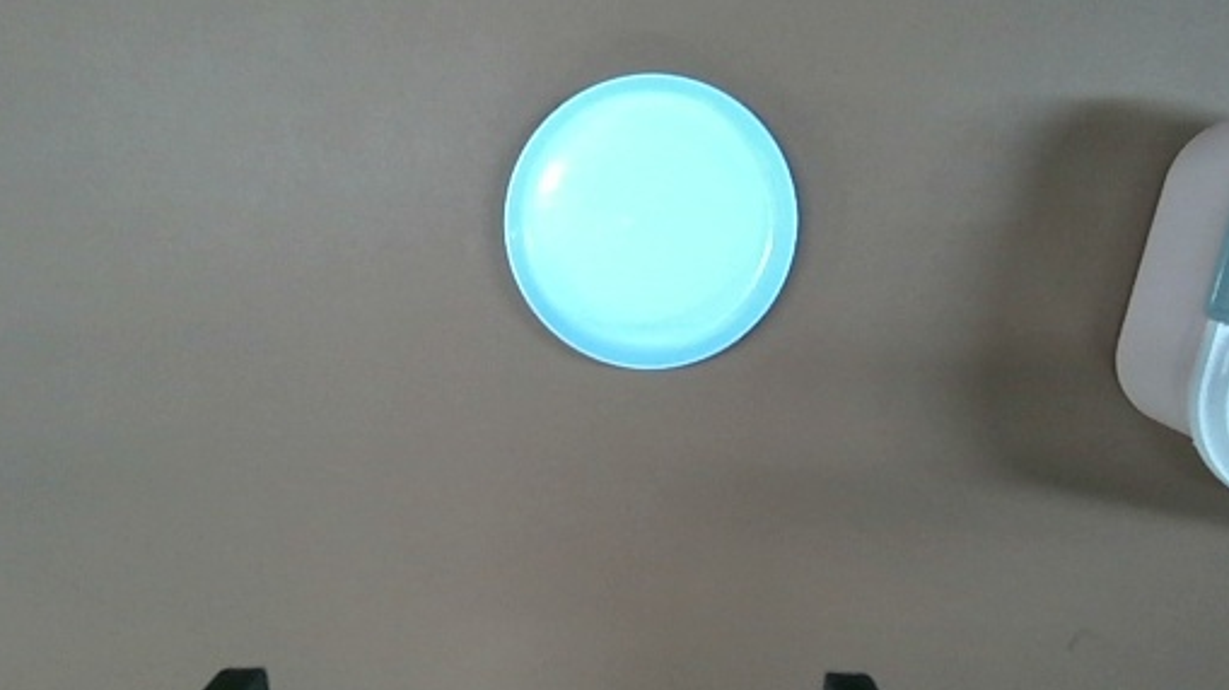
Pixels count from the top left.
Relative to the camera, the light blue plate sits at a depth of six hundred seven millimetres.
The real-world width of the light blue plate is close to one hundred eighty-five millimetres.
